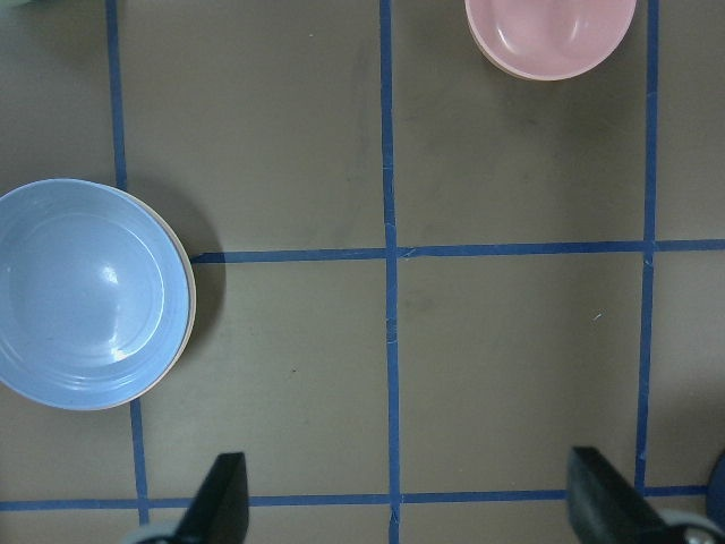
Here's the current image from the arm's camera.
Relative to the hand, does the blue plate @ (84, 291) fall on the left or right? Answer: left
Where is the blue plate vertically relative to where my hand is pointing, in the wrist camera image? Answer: up by 0.1 in
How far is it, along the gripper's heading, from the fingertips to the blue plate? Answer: approx. 13.0 in
